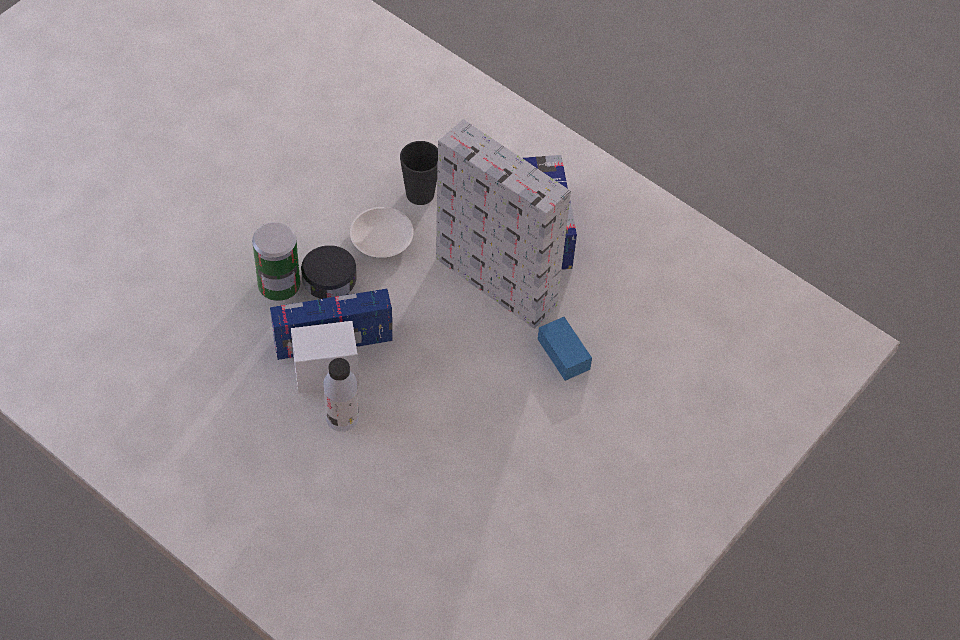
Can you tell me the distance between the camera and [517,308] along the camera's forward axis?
2.64 meters

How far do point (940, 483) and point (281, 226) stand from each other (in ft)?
5.02

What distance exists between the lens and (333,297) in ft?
8.39

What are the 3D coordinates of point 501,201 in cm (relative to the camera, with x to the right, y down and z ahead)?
(3.1, -17.0, 246.4)

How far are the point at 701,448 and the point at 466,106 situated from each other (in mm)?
744

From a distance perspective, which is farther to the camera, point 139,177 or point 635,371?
point 139,177

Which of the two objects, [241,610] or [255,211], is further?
[255,211]

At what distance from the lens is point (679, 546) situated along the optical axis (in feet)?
8.02

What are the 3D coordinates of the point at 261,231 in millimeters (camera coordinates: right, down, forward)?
(-328, -133, 2580)

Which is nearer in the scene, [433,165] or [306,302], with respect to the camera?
[306,302]

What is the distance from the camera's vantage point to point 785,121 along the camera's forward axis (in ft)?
12.85

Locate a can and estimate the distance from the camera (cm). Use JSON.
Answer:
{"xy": [276, 261], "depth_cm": 256.7}

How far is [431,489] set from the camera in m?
2.48

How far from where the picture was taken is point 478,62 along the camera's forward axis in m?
3.99

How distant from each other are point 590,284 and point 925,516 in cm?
105.8

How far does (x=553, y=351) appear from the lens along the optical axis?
258.8 cm

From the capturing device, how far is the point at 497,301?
2666 millimetres

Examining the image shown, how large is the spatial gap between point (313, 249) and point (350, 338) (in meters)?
0.22
